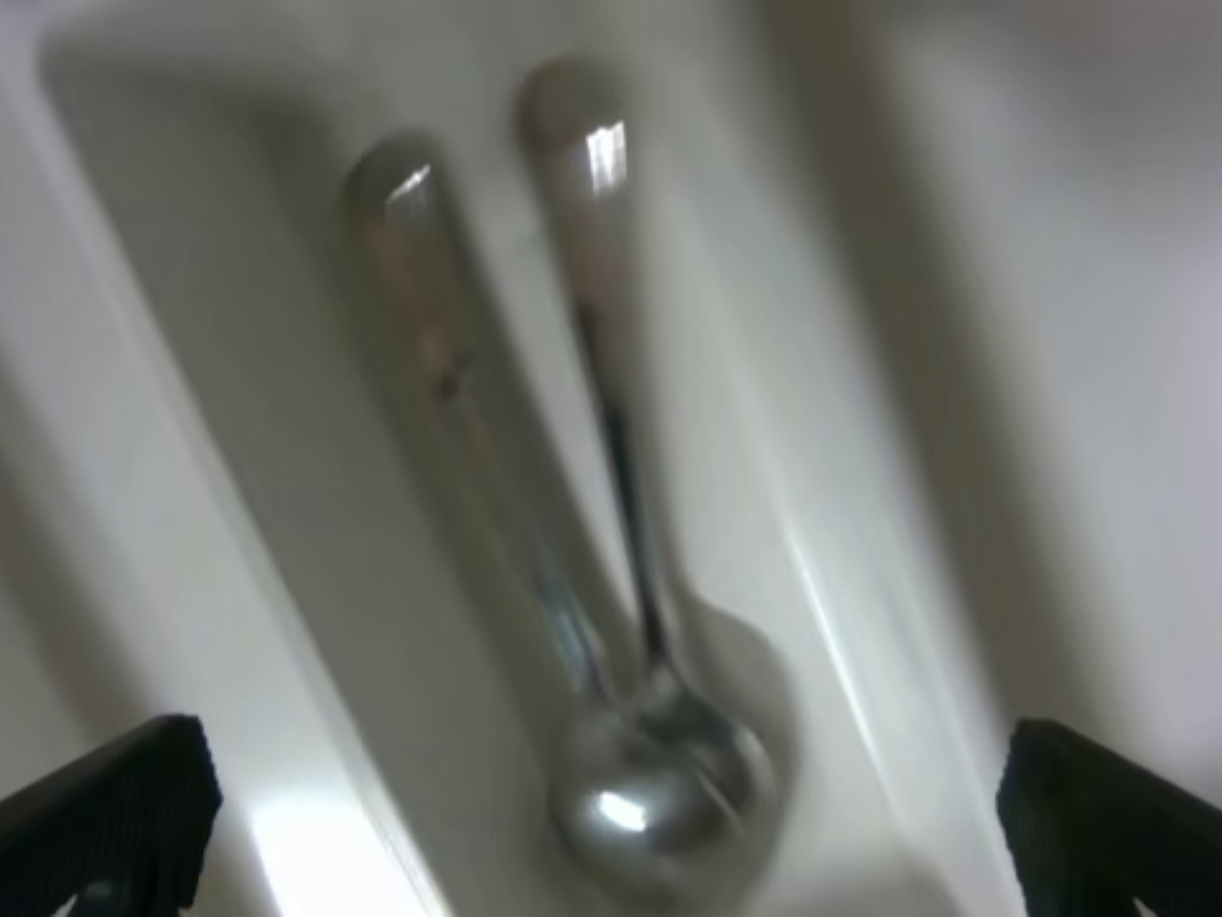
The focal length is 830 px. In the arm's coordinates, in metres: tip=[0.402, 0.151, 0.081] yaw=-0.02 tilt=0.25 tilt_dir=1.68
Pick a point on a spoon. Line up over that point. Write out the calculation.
Spoon: pixel (647, 818)
Where the gripper would land: (613, 543)
Error right in the image ≈ 0.009 m
Error up in the image ≈ -0.064 m
Image right, in the arm's axes = (cos(yaw), sin(yaw)) = (cos(-0.02), sin(-0.02)) = (1.000, -0.020)
Image up, in the arm's axes = (-sin(yaw), cos(yaw)) = (0.020, 1.000)
Move = error right × image right + error up × image up = 0.009 × (1.000, -0.020) + (-0.064) × (0.020, 1.000) = (0.008, -0.064) m
Goal = tip + move = (0.402, 0.151) + (0.008, -0.064) = (0.410, 0.087) m
Length of the move = √(0.008² + (-0.064)²) = 0.064 m
Lined up before moving (within 0.02 m)? 0.064 ≥ 0.02, so no
